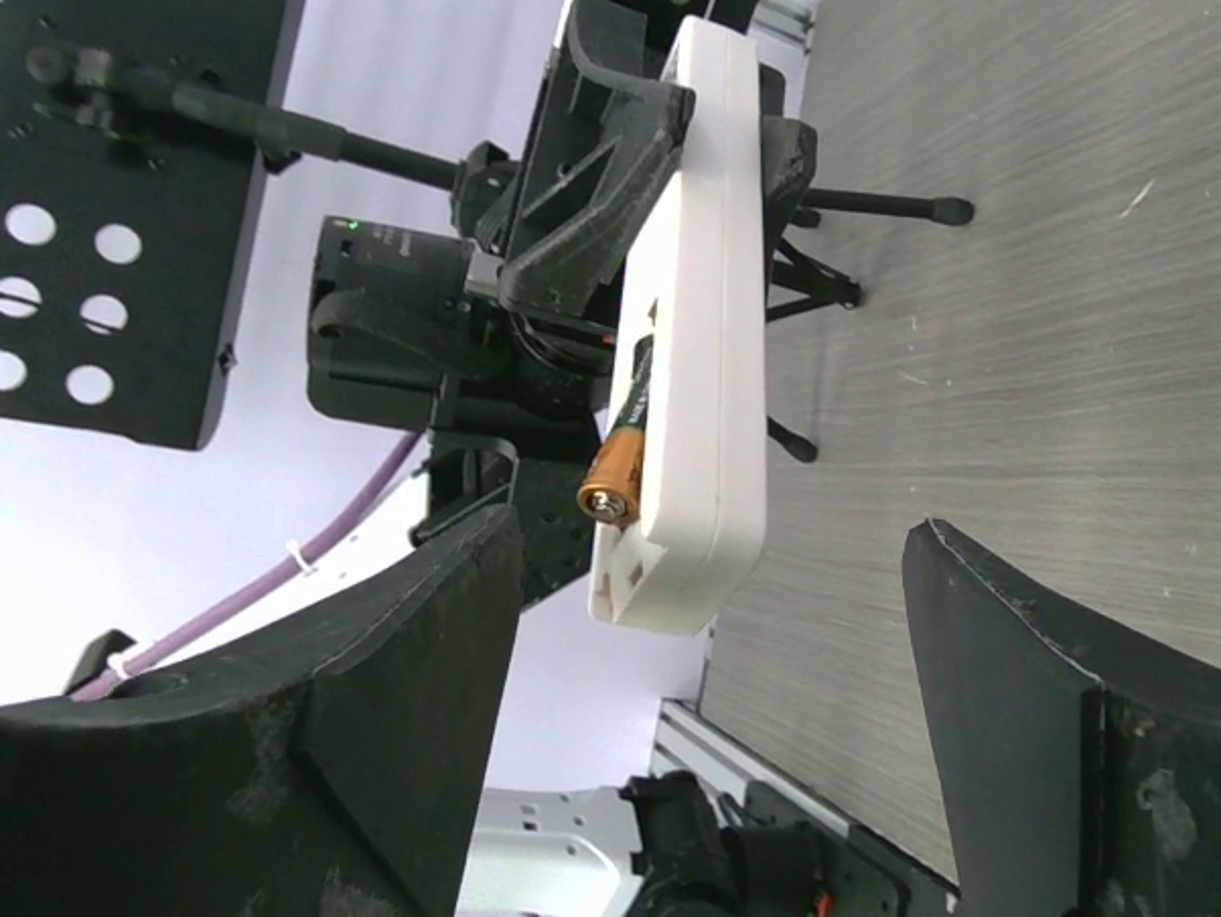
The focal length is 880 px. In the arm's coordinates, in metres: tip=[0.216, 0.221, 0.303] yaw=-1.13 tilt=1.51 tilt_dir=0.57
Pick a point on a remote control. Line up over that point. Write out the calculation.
Remote control: pixel (700, 315)
Spot straight below the gripper: (711, 538)
Gap right in the picture: about 0.014 m
Gap up in the picture: about 0.034 m
Picture right, in the arm's axes = (cos(yaw), sin(yaw)) = (cos(-1.13), sin(-1.13)) = (0.427, -0.904)
Picture up, in the arm's axes = (-sin(yaw), cos(yaw)) = (0.904, 0.427)
Move = gap right * picture right + gap up * picture up = 0.014 * (0.427, -0.904) + 0.034 * (0.904, 0.427) = (0.037, 0.002) m
Target = tip + move = (0.216, 0.221) + (0.037, 0.002) = (0.253, 0.223) m
Length of the move = sqrt(0.037^2 + 0.002^2) = 0.037 m
Lined up already (within 0.02 m)? 0.037 >= 0.02, so no
